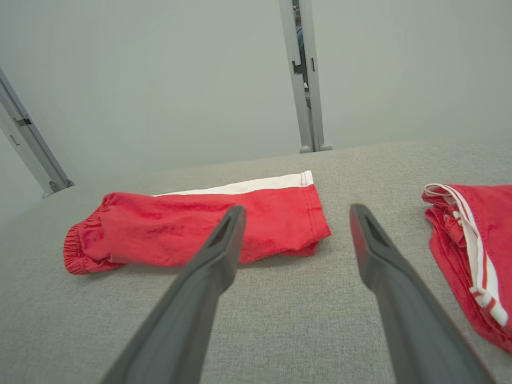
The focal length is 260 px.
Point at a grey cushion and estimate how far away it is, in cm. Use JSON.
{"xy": [42, 321], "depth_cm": 26.6}
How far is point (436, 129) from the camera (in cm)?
81.2
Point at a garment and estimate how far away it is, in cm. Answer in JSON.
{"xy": [144, 230], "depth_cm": 28.7}
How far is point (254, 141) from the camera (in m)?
0.906
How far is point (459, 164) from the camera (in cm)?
37.9
